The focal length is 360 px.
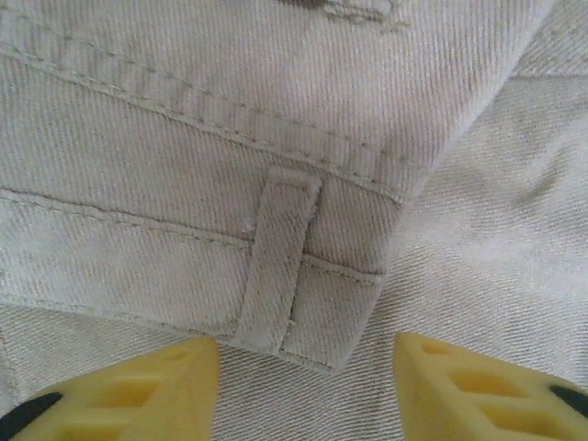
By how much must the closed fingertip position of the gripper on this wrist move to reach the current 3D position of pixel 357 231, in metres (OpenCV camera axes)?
(0.016, -0.031, 0.014)

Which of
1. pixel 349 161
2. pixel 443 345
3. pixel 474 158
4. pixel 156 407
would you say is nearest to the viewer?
pixel 156 407

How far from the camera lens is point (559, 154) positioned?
12.4 cm

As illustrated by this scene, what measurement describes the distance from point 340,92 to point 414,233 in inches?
2.20

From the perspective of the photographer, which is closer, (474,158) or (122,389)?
(122,389)

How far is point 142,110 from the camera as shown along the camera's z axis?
10.1 cm

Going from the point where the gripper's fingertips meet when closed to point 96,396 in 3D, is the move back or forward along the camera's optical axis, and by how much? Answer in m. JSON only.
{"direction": "back", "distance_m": 0.028}

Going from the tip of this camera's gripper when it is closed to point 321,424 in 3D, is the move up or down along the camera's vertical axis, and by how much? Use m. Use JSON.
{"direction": "down", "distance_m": 0.039}

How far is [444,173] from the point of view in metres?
0.123

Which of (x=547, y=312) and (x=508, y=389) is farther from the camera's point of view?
(x=547, y=312)

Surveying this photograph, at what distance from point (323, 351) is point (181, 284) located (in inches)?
1.96

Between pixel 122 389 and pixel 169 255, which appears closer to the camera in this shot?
pixel 122 389

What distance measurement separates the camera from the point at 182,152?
0.105 meters

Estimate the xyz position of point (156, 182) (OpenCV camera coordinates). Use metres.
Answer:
(-0.042, -0.012, 0.106)

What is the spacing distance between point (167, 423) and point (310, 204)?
6.5cm

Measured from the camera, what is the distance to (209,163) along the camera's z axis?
0.106 metres

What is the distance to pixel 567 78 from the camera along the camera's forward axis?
115 millimetres

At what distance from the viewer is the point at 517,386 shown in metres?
0.065

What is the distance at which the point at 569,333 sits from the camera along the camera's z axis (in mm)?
129

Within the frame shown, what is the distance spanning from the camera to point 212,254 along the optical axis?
0.367 ft

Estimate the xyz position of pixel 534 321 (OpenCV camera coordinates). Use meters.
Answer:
(0.086, 0.036, 0.129)

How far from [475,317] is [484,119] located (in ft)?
0.229

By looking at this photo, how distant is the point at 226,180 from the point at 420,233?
0.226 ft

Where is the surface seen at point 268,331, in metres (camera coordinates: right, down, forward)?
(-0.009, 0.035, 0.113)

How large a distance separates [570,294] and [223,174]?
12.9cm

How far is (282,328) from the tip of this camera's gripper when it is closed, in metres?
0.019

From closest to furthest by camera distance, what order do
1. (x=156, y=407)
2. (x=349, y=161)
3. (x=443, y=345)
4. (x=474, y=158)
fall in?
(x=156, y=407)
(x=443, y=345)
(x=349, y=161)
(x=474, y=158)
